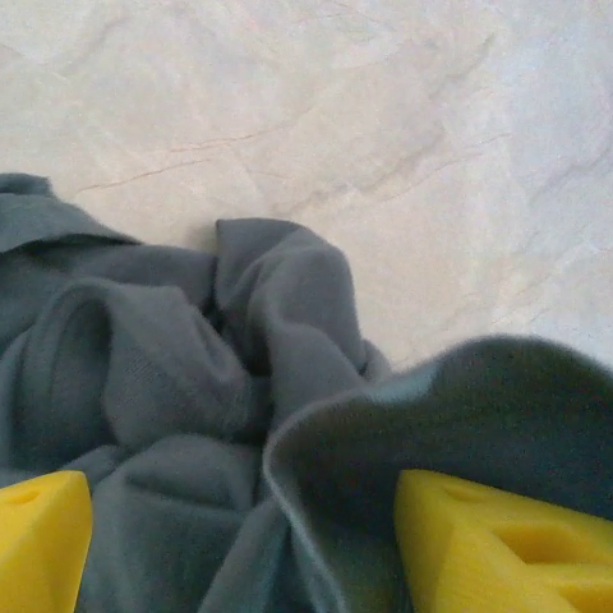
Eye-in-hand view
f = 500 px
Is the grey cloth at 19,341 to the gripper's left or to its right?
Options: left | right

left

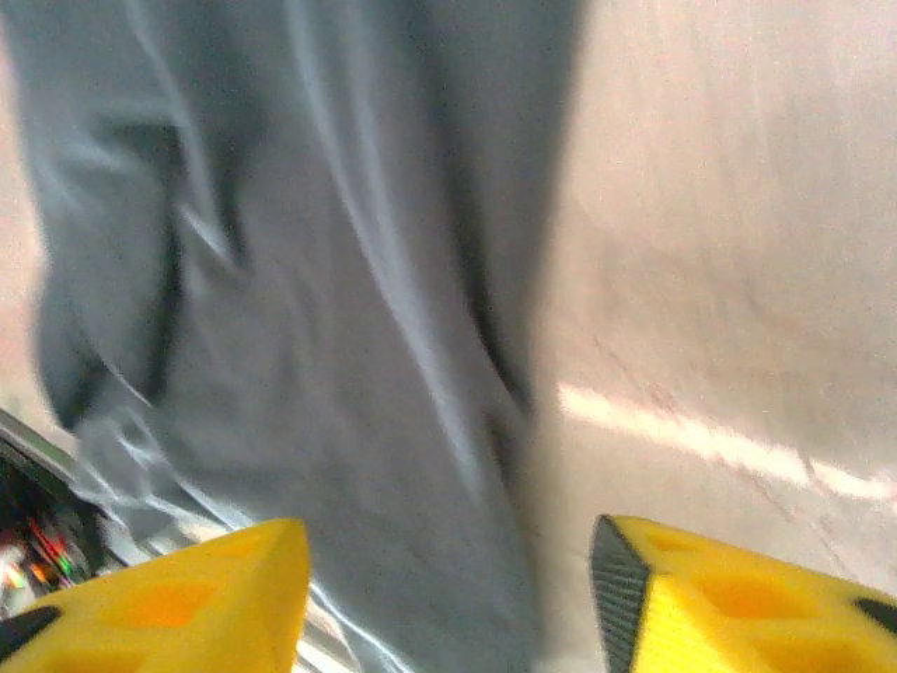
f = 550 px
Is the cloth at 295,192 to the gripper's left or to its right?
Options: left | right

left

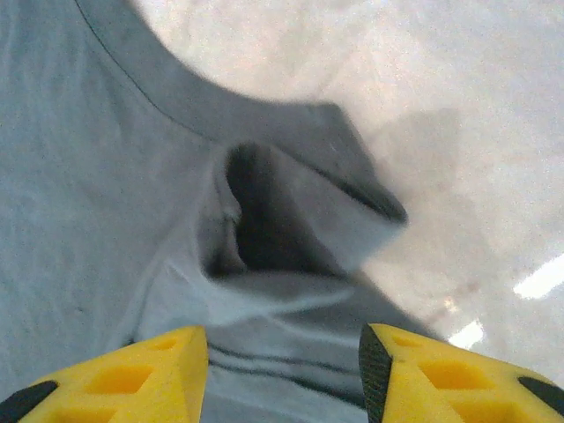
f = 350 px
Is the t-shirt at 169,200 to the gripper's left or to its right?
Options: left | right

left

